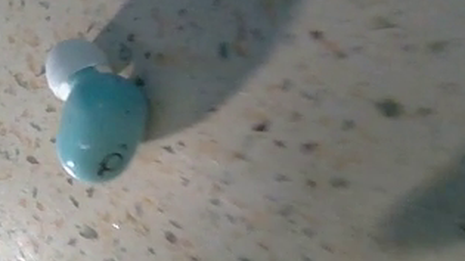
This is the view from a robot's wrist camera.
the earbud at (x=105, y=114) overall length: 2.6 centimetres
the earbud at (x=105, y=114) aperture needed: 1.6 centimetres
